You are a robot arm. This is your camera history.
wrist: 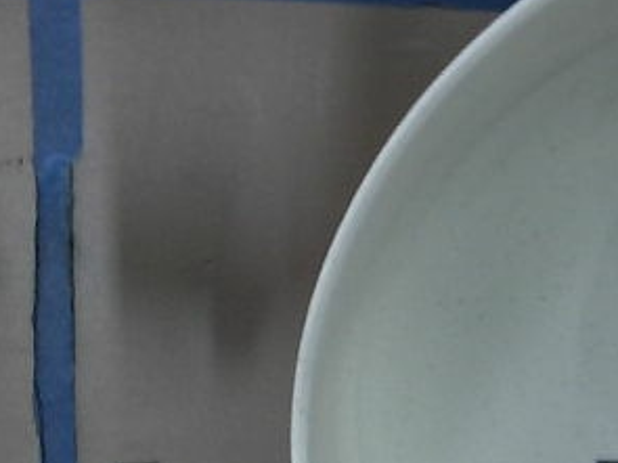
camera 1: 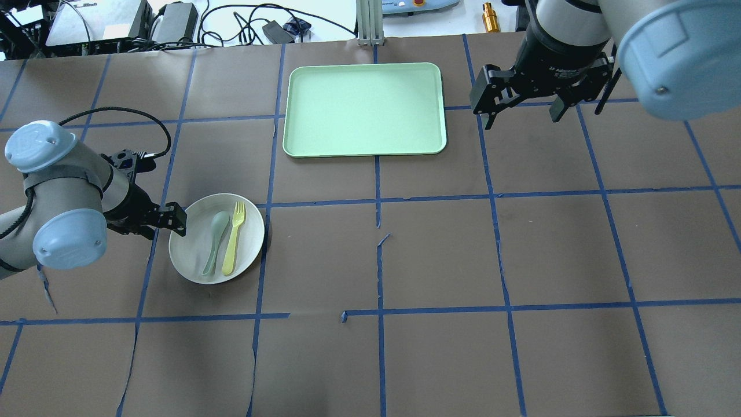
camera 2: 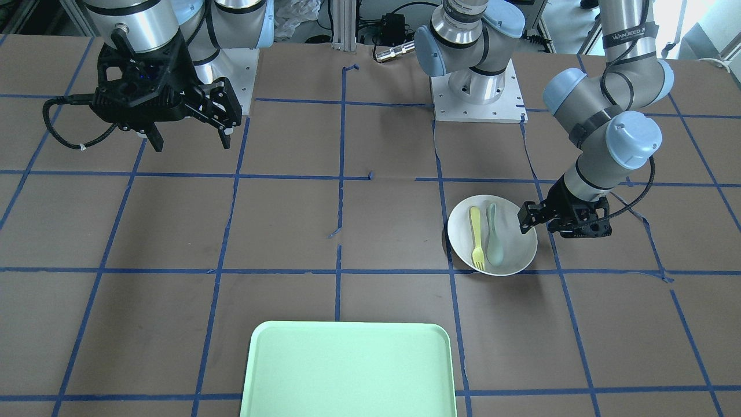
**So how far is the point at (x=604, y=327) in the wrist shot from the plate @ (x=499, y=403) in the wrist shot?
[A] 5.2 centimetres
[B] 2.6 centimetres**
[B]

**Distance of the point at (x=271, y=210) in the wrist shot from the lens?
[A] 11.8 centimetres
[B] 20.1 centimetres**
[B]

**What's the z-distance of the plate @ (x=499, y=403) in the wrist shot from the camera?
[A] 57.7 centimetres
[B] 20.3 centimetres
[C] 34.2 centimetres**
[B]

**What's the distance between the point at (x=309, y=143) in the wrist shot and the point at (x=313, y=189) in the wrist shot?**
0.9 centimetres

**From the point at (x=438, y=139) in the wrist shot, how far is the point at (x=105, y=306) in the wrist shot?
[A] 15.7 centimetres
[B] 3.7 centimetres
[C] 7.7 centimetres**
[C]

